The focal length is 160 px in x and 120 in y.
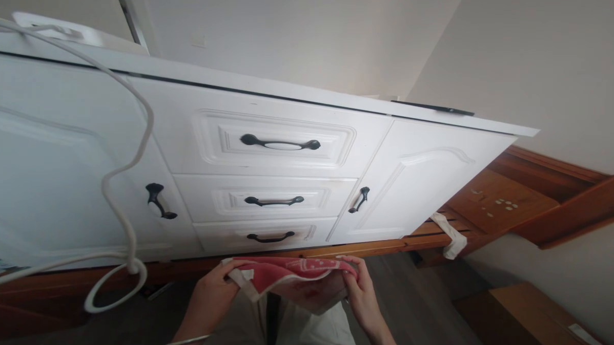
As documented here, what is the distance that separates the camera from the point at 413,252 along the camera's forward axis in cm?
121.4

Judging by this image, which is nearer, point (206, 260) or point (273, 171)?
point (273, 171)

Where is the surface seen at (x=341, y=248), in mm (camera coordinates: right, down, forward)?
(159, 456, 740)

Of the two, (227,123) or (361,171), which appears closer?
(227,123)

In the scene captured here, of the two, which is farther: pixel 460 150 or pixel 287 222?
pixel 287 222

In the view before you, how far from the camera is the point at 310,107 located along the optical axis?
9.87 inches

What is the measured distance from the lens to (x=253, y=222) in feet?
1.603

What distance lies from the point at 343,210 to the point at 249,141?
14.95 inches

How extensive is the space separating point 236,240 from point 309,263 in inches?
11.69

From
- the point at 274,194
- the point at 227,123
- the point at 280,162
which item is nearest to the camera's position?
the point at 227,123

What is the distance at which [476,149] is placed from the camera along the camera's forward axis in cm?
37.6

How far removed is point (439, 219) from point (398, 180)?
865 mm

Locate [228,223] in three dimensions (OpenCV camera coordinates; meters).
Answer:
(-0.215, 0.186, 0.476)

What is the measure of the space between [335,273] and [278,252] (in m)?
0.420

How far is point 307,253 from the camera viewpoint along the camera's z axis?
68.1 cm

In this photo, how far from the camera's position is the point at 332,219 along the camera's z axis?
0.529m

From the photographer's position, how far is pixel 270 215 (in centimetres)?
47.5

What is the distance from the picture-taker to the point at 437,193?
1.668 ft

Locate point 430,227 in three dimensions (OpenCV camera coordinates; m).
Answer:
(0.726, 0.431, 0.903)

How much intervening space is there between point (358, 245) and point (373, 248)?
6.8 cm

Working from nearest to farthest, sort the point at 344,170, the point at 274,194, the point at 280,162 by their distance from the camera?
the point at 280,162 → the point at 344,170 → the point at 274,194

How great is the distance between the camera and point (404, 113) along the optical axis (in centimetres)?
26.9

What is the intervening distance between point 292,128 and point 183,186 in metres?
0.281
